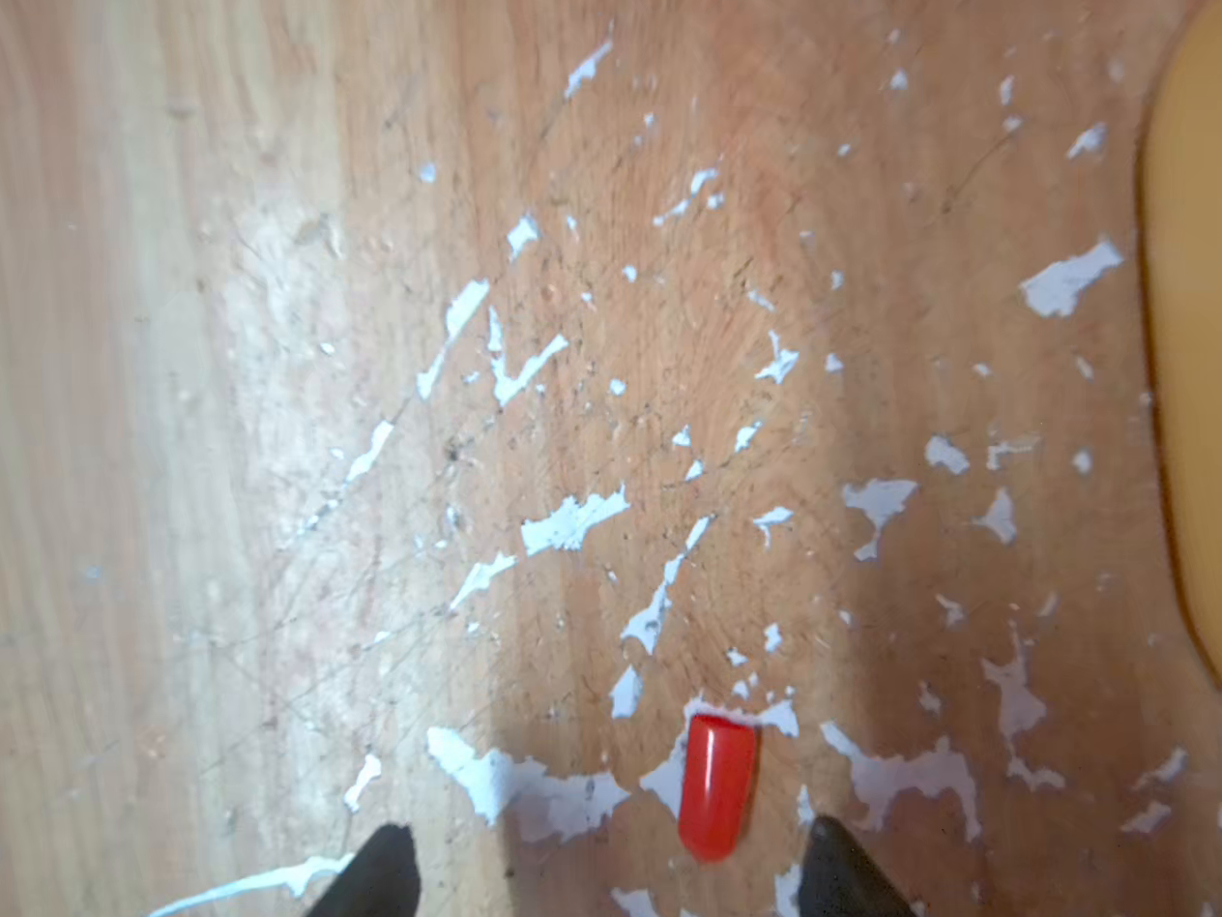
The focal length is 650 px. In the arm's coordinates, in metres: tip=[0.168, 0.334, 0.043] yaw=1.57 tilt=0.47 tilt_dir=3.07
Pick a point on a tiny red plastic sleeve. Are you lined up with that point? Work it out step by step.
Tiny red plastic sleeve: pixel (716, 786)
Going straight down, the gripper lands at: (607, 766)
Error right in the picture ≈ 0.020 m
Error up in the picture ≈ -0.003 m
Picture right, in the arm's axes = (cos(yaw), sin(yaw)) = (cos(1.57), sin(1.57)) = (0.001, 1.000)
Picture up, in the arm's axes = (-sin(yaw), cos(yaw)) = (-1.000, 0.001)
Move = error right × picture right + error up × picture up = 0.020 × (0.001, 1.000) + (-0.003) × (-1.000, 0.001) = (0.003, 0.020) m
Goal = tip + move = (0.168, 0.334) + (0.003, 0.020) = (0.171, 0.354) m
Distance to move = √(0.003² + 0.020²) = 0.02022 m
Lined up (within 0.02 m)? 0.02022 ≥ 0.02, so no
